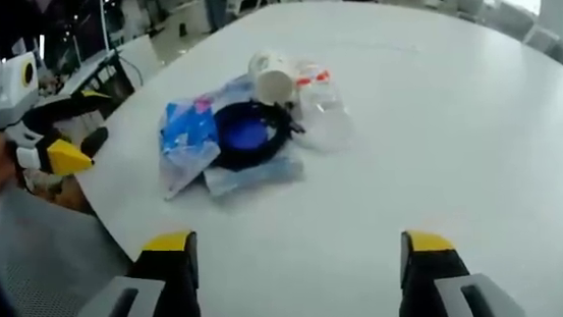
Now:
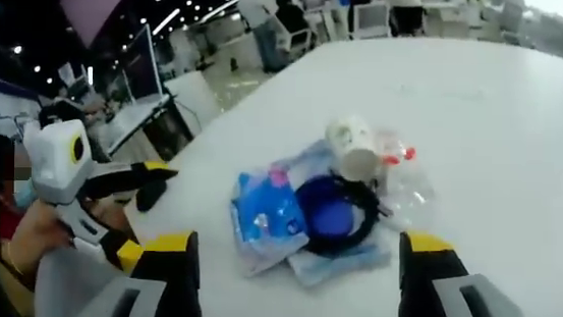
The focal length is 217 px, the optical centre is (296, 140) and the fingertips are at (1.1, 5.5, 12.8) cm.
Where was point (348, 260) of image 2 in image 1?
[258, 170]
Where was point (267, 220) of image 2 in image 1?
[186, 138]
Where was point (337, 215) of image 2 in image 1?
[251, 133]
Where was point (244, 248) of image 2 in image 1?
[164, 163]
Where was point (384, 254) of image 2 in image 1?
[293, 164]
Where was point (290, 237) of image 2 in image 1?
[202, 147]
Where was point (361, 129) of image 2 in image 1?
[279, 59]
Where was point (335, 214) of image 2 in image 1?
[249, 133]
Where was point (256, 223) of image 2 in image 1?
[176, 142]
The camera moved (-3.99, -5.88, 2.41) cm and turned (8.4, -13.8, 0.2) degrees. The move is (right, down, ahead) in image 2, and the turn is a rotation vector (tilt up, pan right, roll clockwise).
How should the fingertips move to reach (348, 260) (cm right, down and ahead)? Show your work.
In image 1: (258, 170)
Lens distortion: too large to triangulate
Depth by eye ≈ 19.2 cm
Right of the camera ≈ 5.3 cm
Down from the camera ≈ 12.2 cm
From the fingertips = (right, down, depth) - fingertips = (5.3, 12.2, 19.2) - (1.1, 5.5, 12.8) = (4.2, 6.7, 6.4) cm
If I closed now, would that point be between the fingertips? no
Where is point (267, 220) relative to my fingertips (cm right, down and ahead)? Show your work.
In image 1: (186, 138)
Lens distortion: too large to triangulate
Depth by eye ≈ 24.4 cm
Right of the camera ≈ -3.5 cm
Down from the camera ≈ 9.5 cm
From the fingertips = (right, down, depth) - fingertips = (-3.5, 9.5, 24.4) - (1.1, 5.5, 12.8) = (-4.6, 4.0, 11.6) cm
If I closed now, would that point be between the fingertips? no
